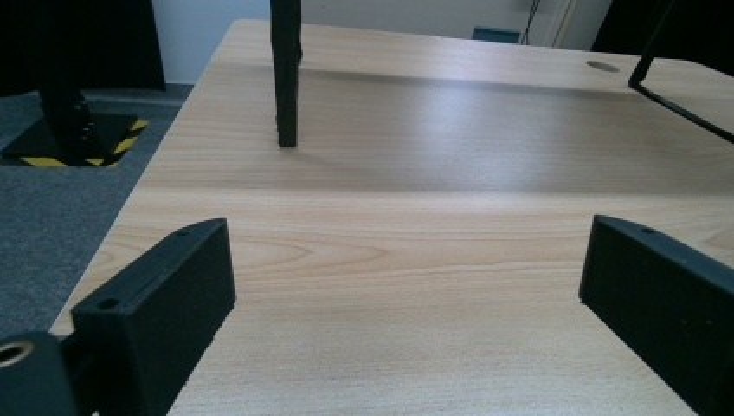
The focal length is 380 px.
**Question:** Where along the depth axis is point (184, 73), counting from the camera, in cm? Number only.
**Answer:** 163.4

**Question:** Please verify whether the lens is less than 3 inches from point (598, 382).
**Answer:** no

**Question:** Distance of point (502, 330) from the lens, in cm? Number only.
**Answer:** 16.9

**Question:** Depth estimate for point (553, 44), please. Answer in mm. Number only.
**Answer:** 1658

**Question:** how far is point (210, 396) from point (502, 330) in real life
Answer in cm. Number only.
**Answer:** 12.2

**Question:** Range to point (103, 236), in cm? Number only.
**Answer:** 101.8

